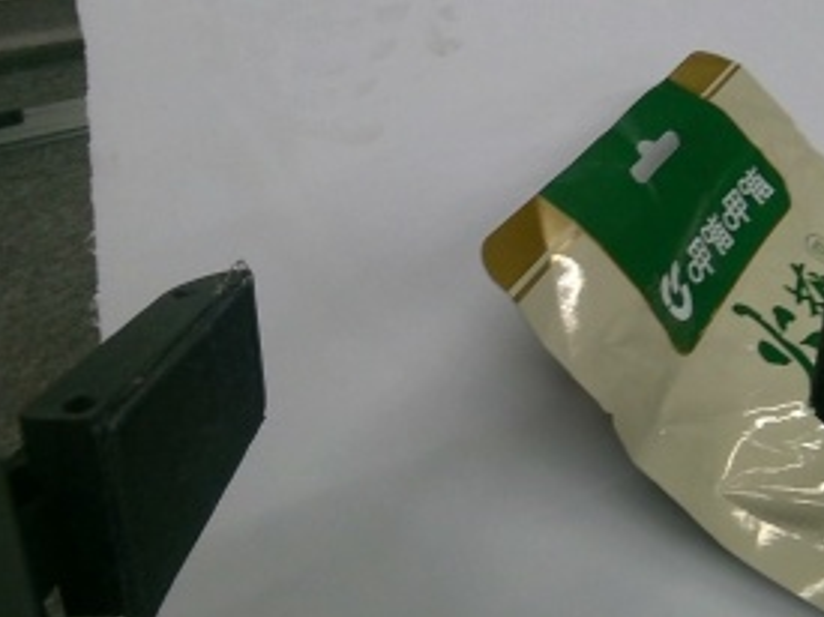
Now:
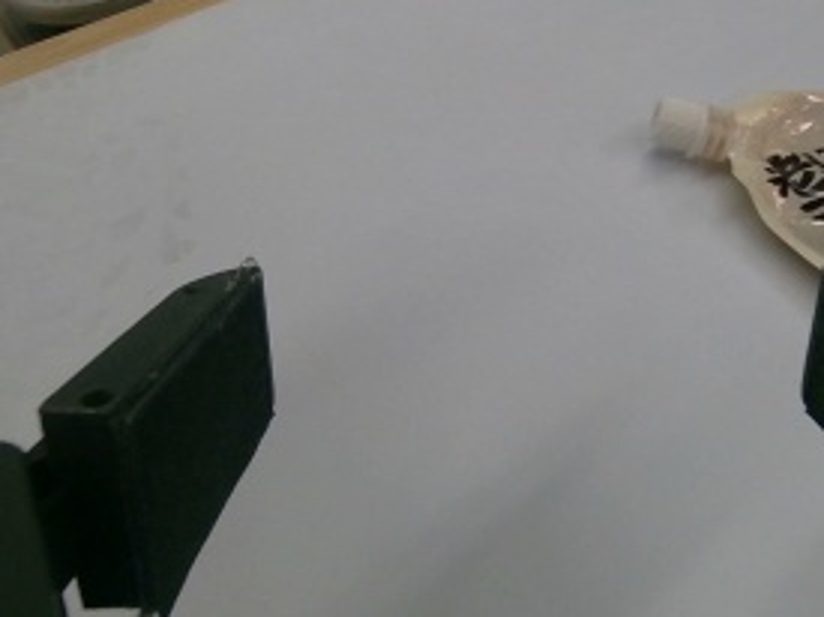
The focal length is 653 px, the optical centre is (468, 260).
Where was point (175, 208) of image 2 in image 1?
[439, 9]
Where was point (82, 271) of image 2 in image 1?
[349, 41]
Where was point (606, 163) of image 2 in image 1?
out of view
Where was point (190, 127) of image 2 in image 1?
out of view
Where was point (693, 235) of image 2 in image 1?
out of view
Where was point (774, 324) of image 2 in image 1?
out of view
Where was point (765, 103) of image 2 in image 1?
out of view
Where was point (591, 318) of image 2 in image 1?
out of view
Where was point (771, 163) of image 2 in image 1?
out of view
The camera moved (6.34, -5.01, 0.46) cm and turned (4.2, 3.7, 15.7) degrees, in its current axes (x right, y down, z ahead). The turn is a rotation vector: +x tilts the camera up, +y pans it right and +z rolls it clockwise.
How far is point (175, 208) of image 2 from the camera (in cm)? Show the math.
Same point in image 1: (439, 9)
Lens distortion: small
With the camera's turn undone = (439, 9) rotated by (-4.2, -3.7, -15.7) degrees = (339, 83)
Disparity in x = 339 − 175 = 164 px
Pixels from centre = 339 − 468 = -129 px
Depth = (focal length × move right − pixels from centre × move ahead) / disparity = (653 × 6.34 − (-129) × 0.46) / 164 = (4140.02 − (-59.34)) / 164 = 4199.36 / 164 = 25.6 cm
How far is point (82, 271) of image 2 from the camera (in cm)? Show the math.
Same point in image 1: (349, 41)
Lens distortion: small
With the camera's turn undone = (349, 41) rotated by (-4.2, -3.7, -15.7) degrees = (260, 135)
Disparity in x = 260 − 82 = 178 px
Pixels from centre = 260 − 468 = -208 px
Depth = (focal length × move right − pixels from centre × move ahead) / disparity = (653 × 6.34 − (-208) × 0.46) / 178 = (4140.02 − (-95.68)) / 178 = 4235.7 / 178 = 23.8 cm
